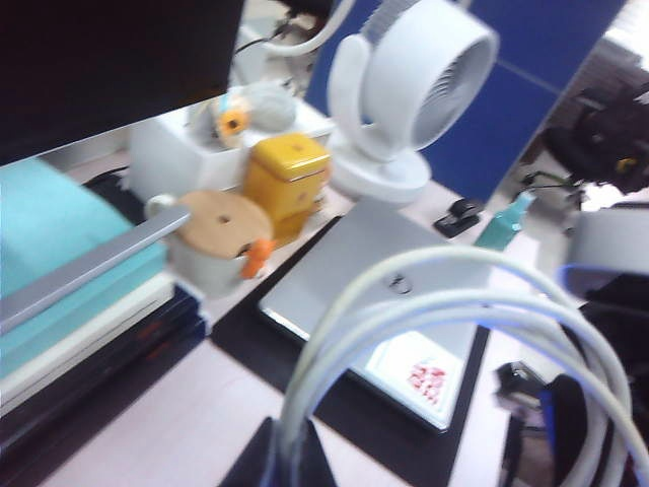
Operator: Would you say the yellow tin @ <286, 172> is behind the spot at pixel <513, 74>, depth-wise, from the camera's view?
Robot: no
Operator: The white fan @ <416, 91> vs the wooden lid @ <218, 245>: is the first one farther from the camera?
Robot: yes
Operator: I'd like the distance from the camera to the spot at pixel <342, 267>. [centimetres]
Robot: 57.4
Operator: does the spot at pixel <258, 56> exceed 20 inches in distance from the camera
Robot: yes
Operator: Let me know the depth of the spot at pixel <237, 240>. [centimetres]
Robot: 46.0
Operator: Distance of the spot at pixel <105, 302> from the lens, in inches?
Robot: 14.0
